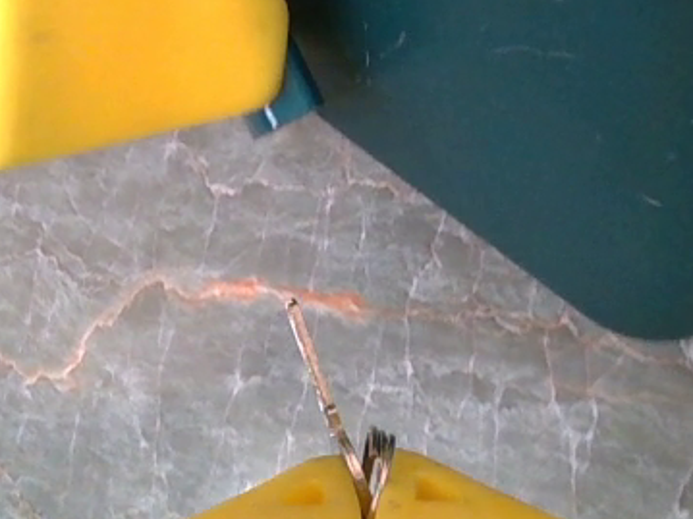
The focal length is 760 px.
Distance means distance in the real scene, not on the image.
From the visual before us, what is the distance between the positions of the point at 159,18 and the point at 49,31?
0.01m

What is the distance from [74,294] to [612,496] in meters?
0.17

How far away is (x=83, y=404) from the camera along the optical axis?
0.753 ft

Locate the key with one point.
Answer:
(323, 381)

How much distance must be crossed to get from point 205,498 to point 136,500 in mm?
24

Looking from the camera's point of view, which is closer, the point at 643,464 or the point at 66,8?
the point at 66,8

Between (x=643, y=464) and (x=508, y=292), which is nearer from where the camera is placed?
(x=643, y=464)

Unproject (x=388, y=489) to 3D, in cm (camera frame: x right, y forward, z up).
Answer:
(0.5, 8.2, -2.5)

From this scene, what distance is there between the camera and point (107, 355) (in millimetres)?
229

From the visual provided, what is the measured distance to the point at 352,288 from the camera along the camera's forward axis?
19.3cm

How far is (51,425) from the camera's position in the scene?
234 millimetres

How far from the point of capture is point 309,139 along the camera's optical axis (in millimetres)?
209

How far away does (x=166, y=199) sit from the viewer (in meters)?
0.23

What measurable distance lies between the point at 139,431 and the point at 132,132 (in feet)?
0.49

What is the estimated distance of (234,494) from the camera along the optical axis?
197 mm

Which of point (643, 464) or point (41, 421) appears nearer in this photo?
point (643, 464)

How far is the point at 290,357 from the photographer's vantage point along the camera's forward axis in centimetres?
19.7

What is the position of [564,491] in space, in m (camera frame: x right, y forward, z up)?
(0.045, 0.157, -0.048)
